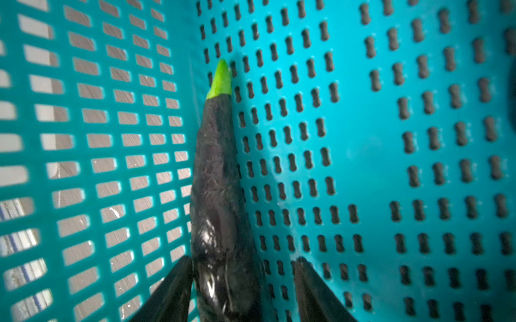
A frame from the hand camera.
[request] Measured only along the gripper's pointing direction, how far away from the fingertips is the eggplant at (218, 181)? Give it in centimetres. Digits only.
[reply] 2.4
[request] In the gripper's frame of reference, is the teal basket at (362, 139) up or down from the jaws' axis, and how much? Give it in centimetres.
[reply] 5.7 up
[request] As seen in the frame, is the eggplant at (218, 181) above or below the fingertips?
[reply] above
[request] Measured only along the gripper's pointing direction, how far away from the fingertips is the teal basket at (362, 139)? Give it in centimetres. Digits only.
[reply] 2.5
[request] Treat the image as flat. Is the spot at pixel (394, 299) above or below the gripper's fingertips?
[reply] below
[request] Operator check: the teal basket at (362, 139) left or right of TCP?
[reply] right
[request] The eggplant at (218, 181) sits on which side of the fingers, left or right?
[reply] left
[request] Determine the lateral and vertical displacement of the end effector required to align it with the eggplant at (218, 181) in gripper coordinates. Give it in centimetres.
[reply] 1.8 left and 3.4 up
